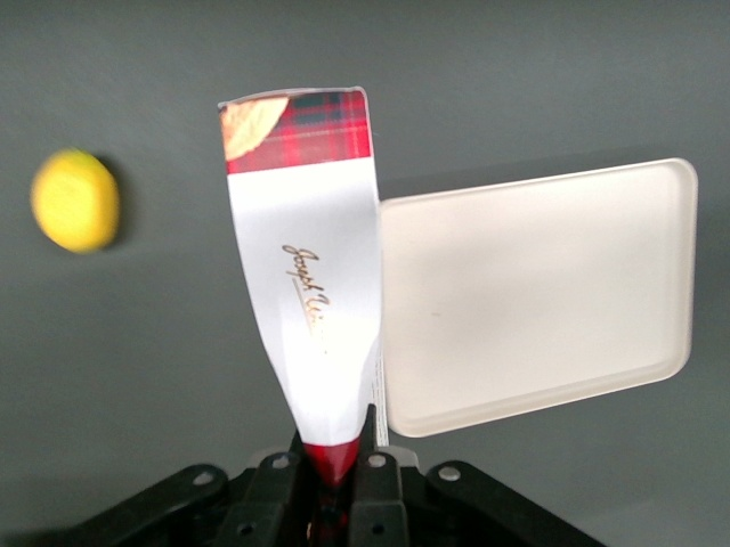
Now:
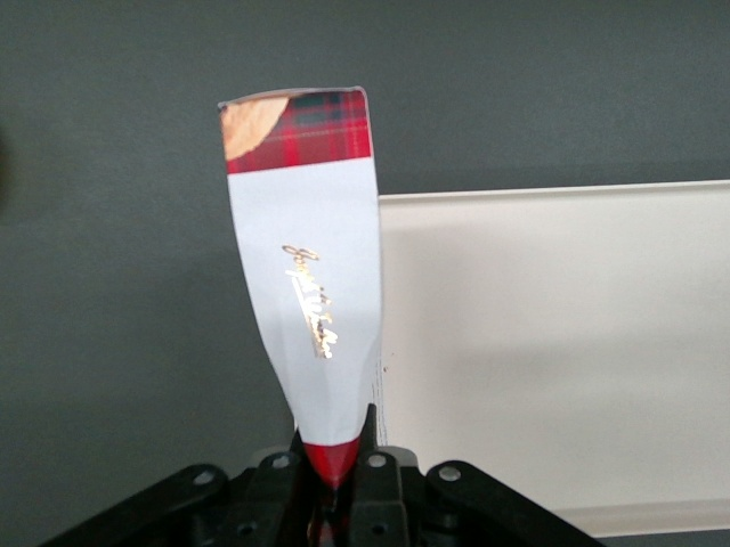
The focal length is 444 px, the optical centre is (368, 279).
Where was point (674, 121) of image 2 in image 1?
[636, 112]
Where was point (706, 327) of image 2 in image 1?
[656, 256]
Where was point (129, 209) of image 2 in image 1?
hidden
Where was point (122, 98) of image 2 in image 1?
hidden
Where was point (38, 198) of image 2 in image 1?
[176, 229]
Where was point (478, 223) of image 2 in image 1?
[506, 204]
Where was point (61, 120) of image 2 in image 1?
[184, 163]
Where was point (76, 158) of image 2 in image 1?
[202, 193]
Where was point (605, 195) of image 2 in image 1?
[591, 172]
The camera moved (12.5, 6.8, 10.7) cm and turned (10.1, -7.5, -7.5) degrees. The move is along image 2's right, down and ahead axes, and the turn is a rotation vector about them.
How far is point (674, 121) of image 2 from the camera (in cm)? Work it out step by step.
Match in image 1: (636, 112)
Lens distortion: small
Without the rotation = (636, 112) rotated by (-10.1, 7.5, 7.5) degrees = (724, 226)
Shift in y = 226 - 121 = 105 px
Pixels from centre = 226 - 279 = -53 px
Depth = (focal length * move down - pixels from centre * move ahead) / shift = (444 * 6.8 - (-53) * 10.7) / 105 = (3019.2 - (-567.1)) / 105 = 3586.3 / 105 = 34.2 cm
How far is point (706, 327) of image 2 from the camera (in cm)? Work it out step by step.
Match in image 1: (656, 256)
Lens distortion: small
Without the rotation = (656, 256) rotated by (-10.1, 7.5, 7.5) degrees = (747, 383)
Shift in y = 383 - 327 = 56 px
Pixels from centre = 383 - 279 = 104 px
Depth = (focal length * move down - pixels from centre * move ahead) / shift = (444 * 6.8 - 104 * 10.7) / 56 = (3019.2 - 1112.8) / 56 = 1906.4 / 56 = 34.0 cm
